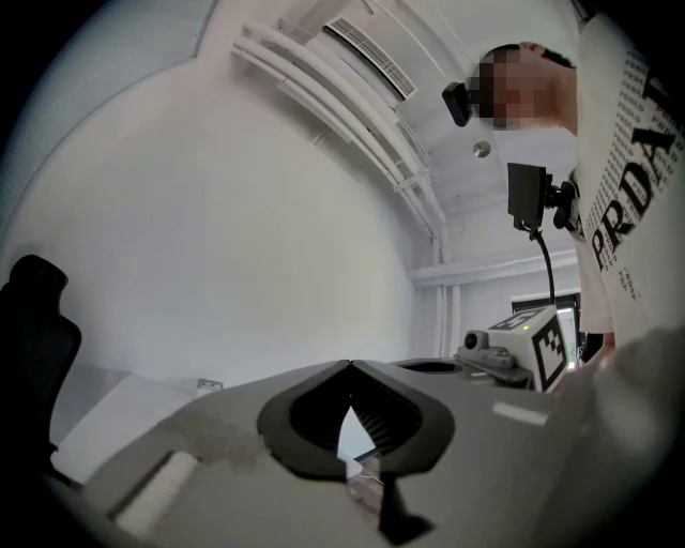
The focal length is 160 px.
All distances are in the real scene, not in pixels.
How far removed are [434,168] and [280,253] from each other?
2.167m

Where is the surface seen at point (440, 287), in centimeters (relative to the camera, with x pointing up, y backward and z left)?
(-16.1, -201.8, -131.7)

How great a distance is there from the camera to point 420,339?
198.8 centimetres

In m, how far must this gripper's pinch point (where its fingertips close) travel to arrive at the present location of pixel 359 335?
1.346

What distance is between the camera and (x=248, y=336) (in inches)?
31.49

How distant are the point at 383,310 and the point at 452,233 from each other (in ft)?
5.421

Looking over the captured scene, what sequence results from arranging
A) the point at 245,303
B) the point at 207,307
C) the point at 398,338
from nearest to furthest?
1. the point at 207,307
2. the point at 245,303
3. the point at 398,338

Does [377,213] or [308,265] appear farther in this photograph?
[377,213]

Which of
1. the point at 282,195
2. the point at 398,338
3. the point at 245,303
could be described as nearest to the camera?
the point at 245,303

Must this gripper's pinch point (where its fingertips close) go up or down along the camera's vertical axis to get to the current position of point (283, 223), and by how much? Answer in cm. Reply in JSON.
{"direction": "up", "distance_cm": 41.3}

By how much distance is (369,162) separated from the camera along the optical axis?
193.3cm

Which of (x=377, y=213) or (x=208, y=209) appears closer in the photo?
(x=208, y=209)

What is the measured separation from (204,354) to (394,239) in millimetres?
2120

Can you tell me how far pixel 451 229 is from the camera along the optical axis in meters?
2.170

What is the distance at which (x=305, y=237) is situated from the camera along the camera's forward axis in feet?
3.757

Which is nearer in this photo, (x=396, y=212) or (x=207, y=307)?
(x=207, y=307)

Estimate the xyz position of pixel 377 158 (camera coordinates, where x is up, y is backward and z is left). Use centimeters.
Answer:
(124.4, -148.3, -35.2)

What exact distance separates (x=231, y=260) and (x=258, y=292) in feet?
0.784

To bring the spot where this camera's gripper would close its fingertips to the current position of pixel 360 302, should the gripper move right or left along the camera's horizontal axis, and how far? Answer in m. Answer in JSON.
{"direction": "right", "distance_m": 0.135}

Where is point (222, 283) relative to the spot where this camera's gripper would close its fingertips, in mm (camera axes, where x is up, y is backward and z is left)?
(13, -640, 665)

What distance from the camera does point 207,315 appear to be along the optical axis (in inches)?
26.51

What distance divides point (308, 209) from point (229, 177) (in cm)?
60.5

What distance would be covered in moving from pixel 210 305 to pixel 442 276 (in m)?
2.205

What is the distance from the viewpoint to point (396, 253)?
6.504 ft

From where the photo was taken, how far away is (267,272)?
0.929 m

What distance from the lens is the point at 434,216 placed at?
2.038 metres

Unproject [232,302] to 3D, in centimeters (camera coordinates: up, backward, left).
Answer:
(-14.6, -77.3, 60.6)
